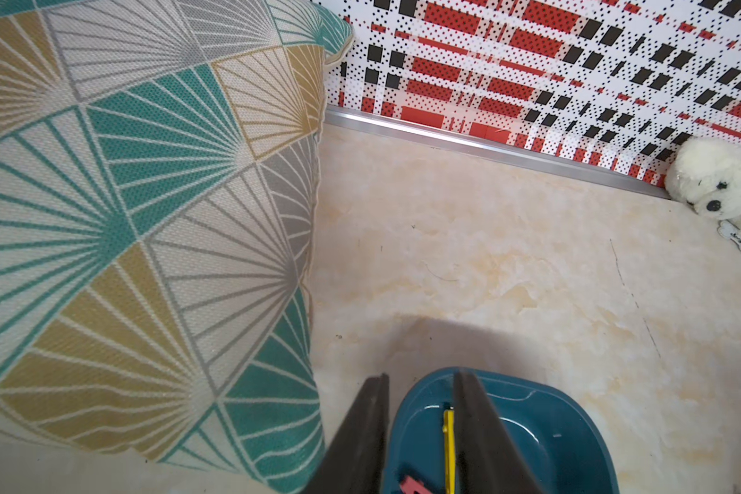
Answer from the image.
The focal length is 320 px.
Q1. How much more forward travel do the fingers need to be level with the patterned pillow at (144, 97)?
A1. about 12.2 cm

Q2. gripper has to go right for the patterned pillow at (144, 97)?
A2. nope

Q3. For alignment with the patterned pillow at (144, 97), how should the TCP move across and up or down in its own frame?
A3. 15.1 cm left / 6.1 cm up

